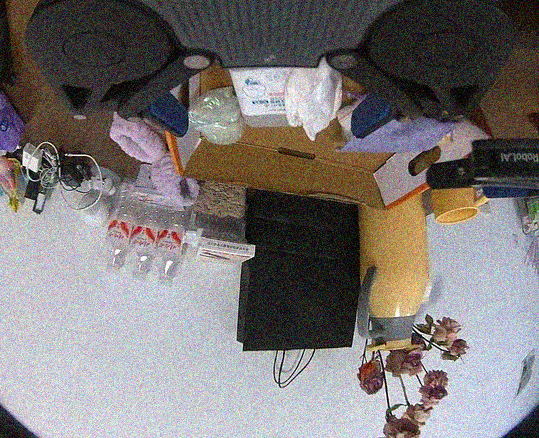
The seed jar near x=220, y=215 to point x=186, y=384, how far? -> 16.2 inches.
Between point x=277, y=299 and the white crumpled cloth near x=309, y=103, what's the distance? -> 14.7 inches.
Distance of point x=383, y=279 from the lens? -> 15.2 inches.
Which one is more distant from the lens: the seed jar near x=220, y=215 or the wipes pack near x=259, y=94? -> The seed jar.
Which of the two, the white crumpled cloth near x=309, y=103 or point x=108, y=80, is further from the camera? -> The white crumpled cloth near x=309, y=103.
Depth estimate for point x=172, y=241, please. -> 19.7 inches.
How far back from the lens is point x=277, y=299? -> 18.0 inches.
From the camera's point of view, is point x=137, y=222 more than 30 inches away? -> No.
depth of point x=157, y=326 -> 18.5 inches.
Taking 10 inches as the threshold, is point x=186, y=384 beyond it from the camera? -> Yes.
